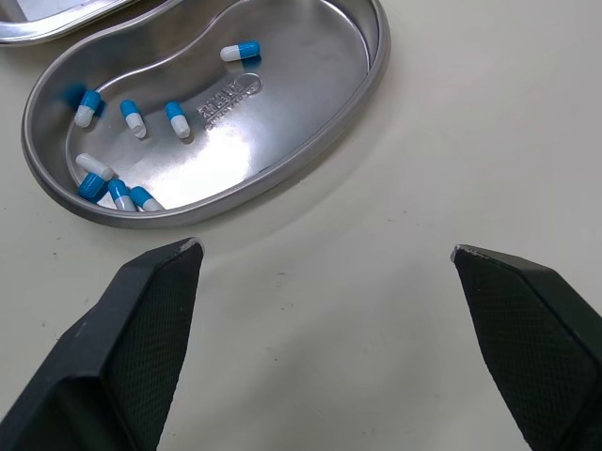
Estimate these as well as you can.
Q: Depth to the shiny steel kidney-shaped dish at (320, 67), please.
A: 19.6 centimeters
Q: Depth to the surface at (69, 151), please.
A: 17.6 centimeters
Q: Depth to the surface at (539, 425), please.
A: 6.7 centimeters
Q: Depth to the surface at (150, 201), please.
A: 16.3 centimeters
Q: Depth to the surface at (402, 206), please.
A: 16.6 centimeters
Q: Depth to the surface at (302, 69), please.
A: 19.6 centimeters
